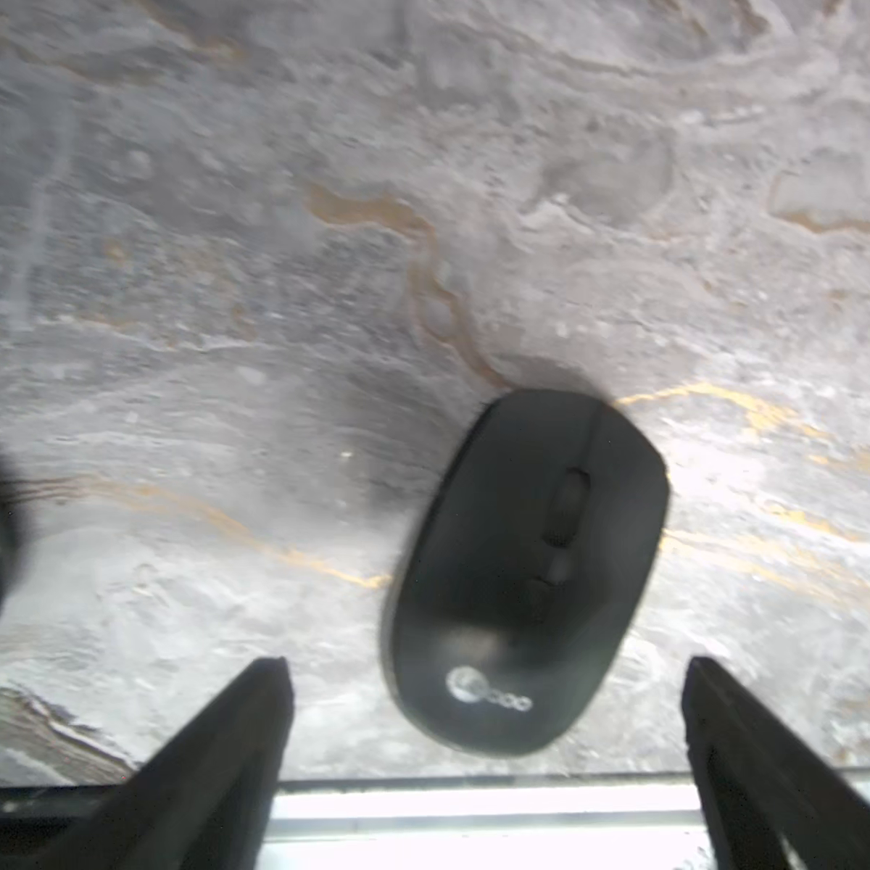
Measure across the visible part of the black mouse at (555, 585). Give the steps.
Real size ≈ 5.5 cm
Endpoints: (421, 528), (630, 617)
Size in the image = √((630 − 421)² + (617 − 528)²) = 227 px
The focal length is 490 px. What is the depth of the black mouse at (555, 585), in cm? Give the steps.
Distance = focal length × real size / size in the image = 490 × 5.5 / 227 = 11.9 cm
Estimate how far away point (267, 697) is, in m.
0.088
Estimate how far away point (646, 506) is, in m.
0.117
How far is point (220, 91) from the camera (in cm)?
11.2
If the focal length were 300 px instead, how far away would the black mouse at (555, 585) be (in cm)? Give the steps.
Distance = focal length × real size / size in the image = 300 × 5.5 / 227 = 7.3 cm
